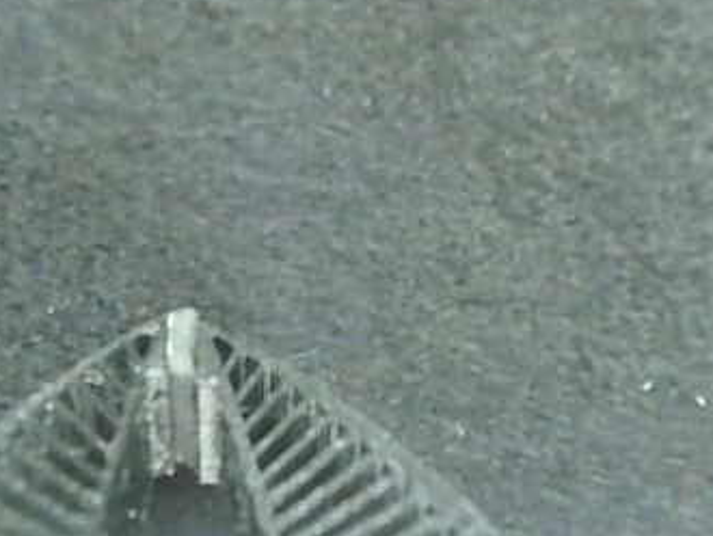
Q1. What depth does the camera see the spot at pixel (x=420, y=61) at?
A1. 0.128 m

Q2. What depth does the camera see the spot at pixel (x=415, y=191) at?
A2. 0.133 m

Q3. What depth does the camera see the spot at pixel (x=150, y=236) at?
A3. 0.132 m

